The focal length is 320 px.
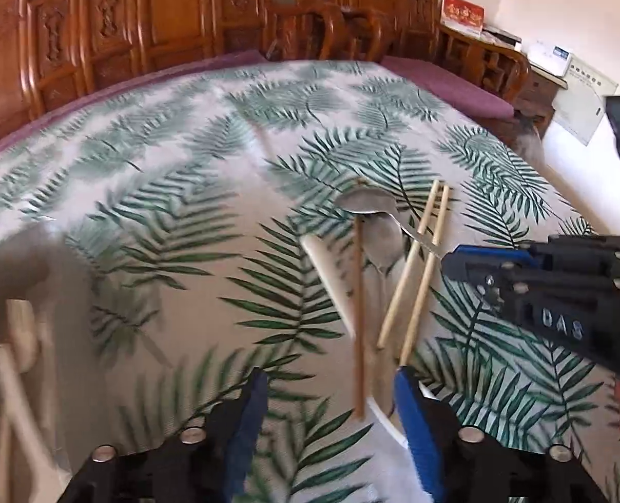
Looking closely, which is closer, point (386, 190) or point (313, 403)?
point (313, 403)

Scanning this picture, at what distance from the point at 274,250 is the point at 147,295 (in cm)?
9.1

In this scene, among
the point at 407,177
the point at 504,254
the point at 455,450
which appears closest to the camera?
the point at 455,450

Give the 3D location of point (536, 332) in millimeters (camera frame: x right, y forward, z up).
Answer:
(99, 109, -32)

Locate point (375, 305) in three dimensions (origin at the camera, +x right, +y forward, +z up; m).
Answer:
(0.041, 0.189, -0.033)

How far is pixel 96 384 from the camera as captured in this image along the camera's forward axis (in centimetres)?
13.2

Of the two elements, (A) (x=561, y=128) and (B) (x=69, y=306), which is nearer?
(B) (x=69, y=306)

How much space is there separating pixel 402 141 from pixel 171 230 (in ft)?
0.88

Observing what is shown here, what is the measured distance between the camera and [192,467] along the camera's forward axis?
61 mm

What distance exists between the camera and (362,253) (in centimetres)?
21.7

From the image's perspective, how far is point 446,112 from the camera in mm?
449

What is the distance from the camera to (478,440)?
0.06 m

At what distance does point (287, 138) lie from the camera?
32.4 centimetres

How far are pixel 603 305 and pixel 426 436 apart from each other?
0.292 feet

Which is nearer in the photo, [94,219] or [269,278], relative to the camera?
[269,278]

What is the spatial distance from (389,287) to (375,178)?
125 millimetres

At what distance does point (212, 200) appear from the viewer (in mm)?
248

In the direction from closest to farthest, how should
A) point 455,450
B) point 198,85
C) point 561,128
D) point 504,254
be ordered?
point 455,450 → point 504,254 → point 198,85 → point 561,128

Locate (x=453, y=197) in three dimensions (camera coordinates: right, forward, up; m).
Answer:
(0.136, 0.278, 0.056)

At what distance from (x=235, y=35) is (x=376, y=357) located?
4.023ft

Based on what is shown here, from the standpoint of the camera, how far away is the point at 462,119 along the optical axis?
17.35 inches

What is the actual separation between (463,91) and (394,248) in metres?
0.98

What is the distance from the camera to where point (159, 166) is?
282 mm
